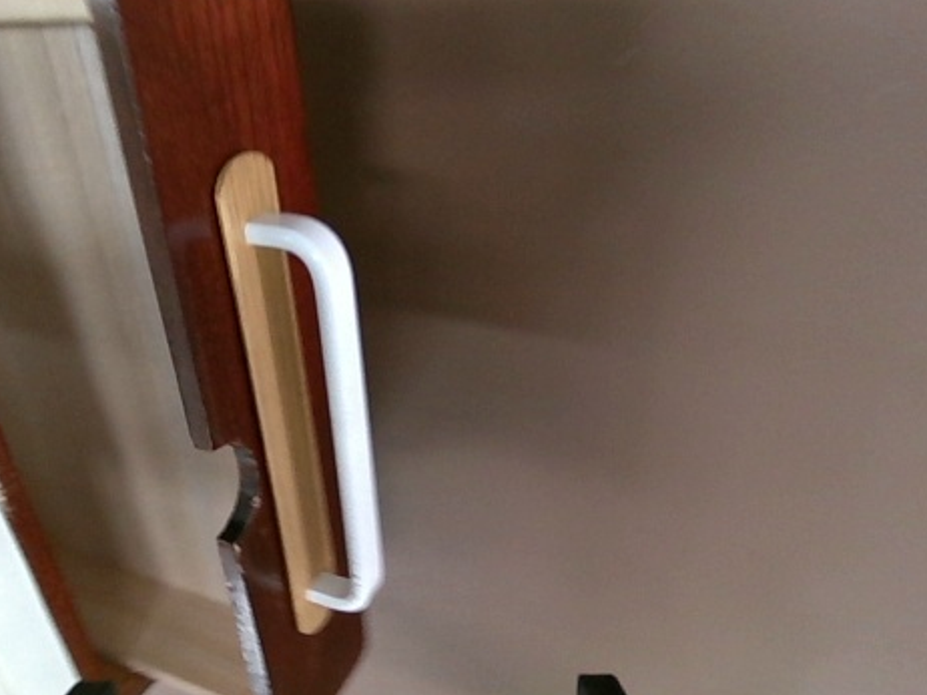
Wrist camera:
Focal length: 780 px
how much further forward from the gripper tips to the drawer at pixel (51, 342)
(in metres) about 0.214 metres
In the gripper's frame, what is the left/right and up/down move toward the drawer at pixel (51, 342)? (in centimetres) 15.1 centimetres left / 4.6 centimetres up
